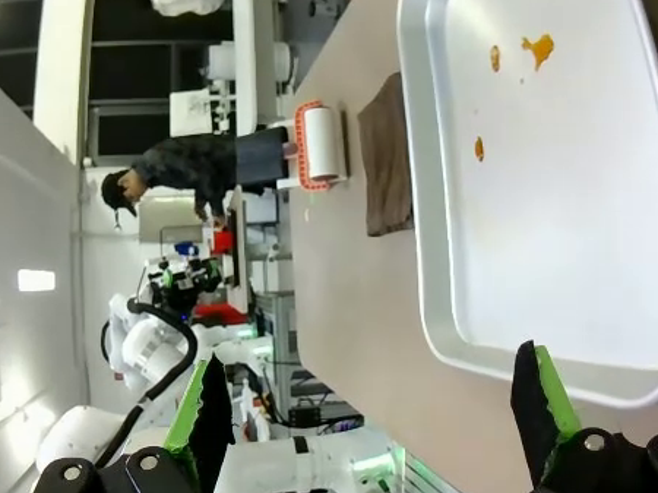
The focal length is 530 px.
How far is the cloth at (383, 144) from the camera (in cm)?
61.3
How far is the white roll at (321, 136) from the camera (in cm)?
77.7
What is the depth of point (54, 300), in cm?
455.5
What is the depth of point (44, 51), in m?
5.296
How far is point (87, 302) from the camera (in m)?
5.543
